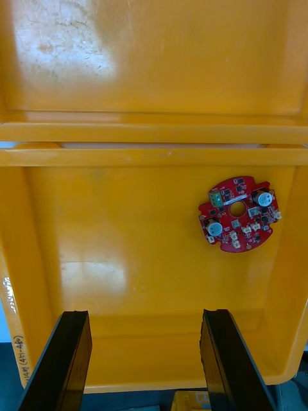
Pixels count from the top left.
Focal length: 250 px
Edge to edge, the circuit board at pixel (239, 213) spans 4 in.
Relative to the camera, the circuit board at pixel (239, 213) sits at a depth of 12 in.
